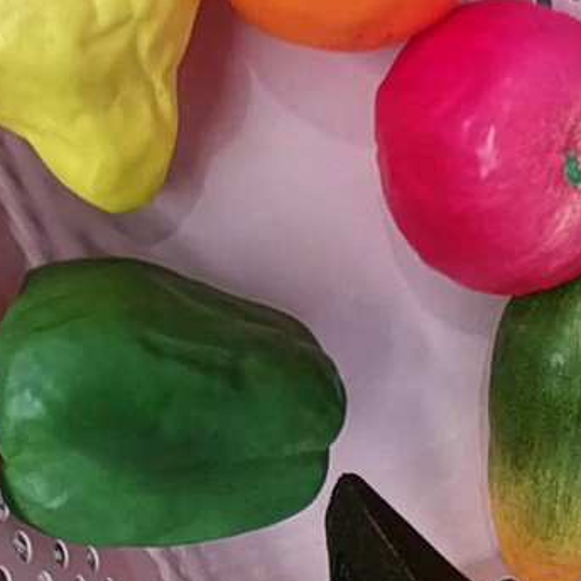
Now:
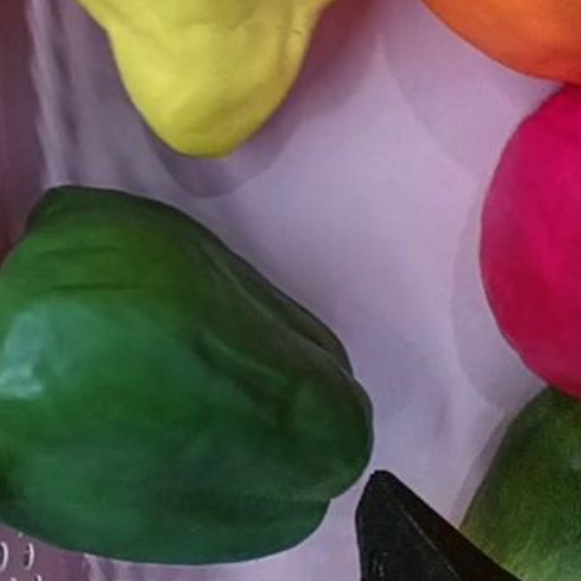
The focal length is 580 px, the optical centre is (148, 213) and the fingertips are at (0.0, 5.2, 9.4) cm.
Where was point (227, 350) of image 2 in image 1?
[171, 341]
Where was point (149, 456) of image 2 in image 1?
[136, 439]
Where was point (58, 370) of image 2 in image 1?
[48, 388]
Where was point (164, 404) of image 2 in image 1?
[131, 393]
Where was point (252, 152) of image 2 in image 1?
[177, 194]
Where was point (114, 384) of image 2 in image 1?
[89, 387]
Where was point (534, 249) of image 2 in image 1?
[408, 185]
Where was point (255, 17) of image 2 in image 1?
[122, 94]
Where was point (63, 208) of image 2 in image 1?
[36, 279]
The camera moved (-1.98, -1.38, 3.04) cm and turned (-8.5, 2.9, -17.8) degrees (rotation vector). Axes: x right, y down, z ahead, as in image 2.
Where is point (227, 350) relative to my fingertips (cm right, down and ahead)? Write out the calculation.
Same point in image 1: (171, 341)
Lens distortion: small
Corrected for the turn = (171, 341) rotated by (8.5, -2.9, 17.8) degrees = (116, 251)
Shift in x = 116 - 227 = -111 px
Pixels from centre = 116 - 148 = -32 px
Depth = (focal length × move right - pixels from centre × move ahead) / shift = (580 × (-1.98) - (-32) × 3.04) / (-111) = (-1148.4 - (-97.28)) / (-111) = -1051.12 / (-111) = 9.5 cm
Right of the camera = (x - centre x) × depth / focal length = (227 - 148) × 9.5 / 580 = 1.3 cm
Down from the camera = (y - centre y) × depth / focal length = (350 - 213) × 9.5 / 580 = 2.2 cm
Offset = (right, down, depth) - fingertips = (1.3, 2.2, 9.5) - (0.0, 5.2, 9.4) = (1.3, -3.0, 0.1) cm
If I closed now, would that point be between the fingertips? no
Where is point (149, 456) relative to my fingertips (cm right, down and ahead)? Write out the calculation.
Same point in image 1: (136, 439)
Lens distortion: noticeable, but triangulation still works here
Corrected for the turn = (136, 439) rotated by (8.5, -2.9, 17.8) degrees = (55, 329)
Shift in y = 329 - 456 = -127 px
Pixels from centre = 329 - 213 = 116 px
Depth = (focal length × move down - pixels from centre × move ahead) / shift = (580 × (-1.38) - 116 × 3.04) / (-127) = (-800.4 - 352.64) / (-127) = -1153.04 / (-127) = 9.1 cm
Right of the camera ≈ 0.0 cm
Down from the camera ≈ 4.0 cm
Offset = (right, down, depth) - fingertips = (0.0, 4.0, 9.1) - (0.0, 5.2, 9.4) = (0.0, -1.2, -0.3) cm
If I closed now, would that point be between the fingertips? maybe
